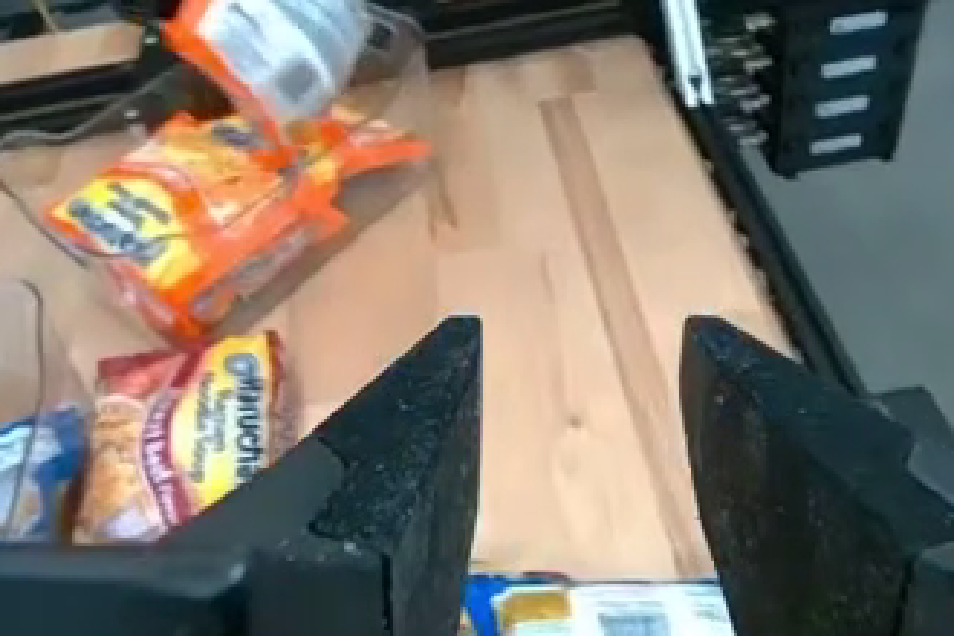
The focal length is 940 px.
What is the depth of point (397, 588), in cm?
6.1
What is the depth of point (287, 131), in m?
0.550
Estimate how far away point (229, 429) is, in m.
0.484
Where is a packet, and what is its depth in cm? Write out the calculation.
Pixel: (189, 426)
Endpoints: (95, 449), (287, 427)
Apparent size = √((287 − 95)² + (449 − 427)²) = 193 px
Physical size ≈ 10.1 cm
Distance from the camera = focal length × physical size / apparent size = 940 × 10.1 / 193 = 49.2 cm
